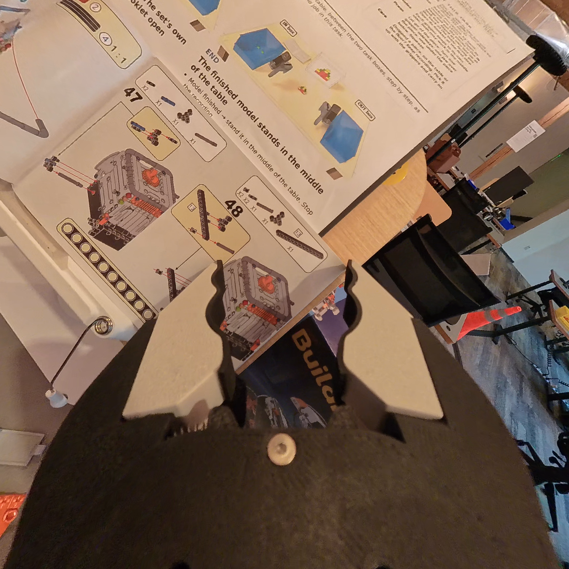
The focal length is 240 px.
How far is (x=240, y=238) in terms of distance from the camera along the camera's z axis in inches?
5.99

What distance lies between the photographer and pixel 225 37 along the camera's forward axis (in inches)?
6.12

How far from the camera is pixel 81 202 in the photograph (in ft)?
0.49

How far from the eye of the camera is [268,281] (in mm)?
151

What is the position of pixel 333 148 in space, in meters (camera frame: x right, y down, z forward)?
(0.031, -0.087, 0.152)

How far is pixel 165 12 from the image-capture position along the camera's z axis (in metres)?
0.16

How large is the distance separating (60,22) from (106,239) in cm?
12.3

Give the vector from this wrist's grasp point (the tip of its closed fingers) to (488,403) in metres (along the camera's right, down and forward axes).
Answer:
(0.053, 0.046, -0.090)

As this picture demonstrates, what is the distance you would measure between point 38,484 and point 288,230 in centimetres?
13.8

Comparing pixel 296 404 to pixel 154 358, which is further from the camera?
pixel 296 404

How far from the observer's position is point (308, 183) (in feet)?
0.50

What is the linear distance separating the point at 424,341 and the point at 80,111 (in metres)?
0.23

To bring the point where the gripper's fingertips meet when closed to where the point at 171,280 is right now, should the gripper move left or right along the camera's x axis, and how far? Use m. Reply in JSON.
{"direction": "left", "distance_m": 0.072}

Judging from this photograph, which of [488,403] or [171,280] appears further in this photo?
[171,280]

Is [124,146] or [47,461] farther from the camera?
[124,146]

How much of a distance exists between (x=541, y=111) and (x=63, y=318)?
7.45 meters

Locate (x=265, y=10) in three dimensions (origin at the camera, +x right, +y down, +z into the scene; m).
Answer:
(-0.012, -0.178, 0.155)

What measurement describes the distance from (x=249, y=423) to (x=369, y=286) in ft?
0.88

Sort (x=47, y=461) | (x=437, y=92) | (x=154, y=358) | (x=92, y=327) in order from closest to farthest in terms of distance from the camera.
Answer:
(x=47, y=461) < (x=154, y=358) < (x=92, y=327) < (x=437, y=92)

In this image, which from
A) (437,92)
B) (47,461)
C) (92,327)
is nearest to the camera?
(47,461)

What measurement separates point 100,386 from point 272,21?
8.74 inches

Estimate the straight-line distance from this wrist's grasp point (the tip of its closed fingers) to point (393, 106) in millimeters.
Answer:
122

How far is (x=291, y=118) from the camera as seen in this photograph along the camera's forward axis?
0.15 metres

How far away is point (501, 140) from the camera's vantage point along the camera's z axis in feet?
16.27

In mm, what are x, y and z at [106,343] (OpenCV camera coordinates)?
(-209, 69, 281)

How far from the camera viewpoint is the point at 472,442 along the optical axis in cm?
5.4

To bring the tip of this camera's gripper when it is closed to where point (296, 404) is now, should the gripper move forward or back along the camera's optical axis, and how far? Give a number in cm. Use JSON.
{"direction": "forward", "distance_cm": 5.2}
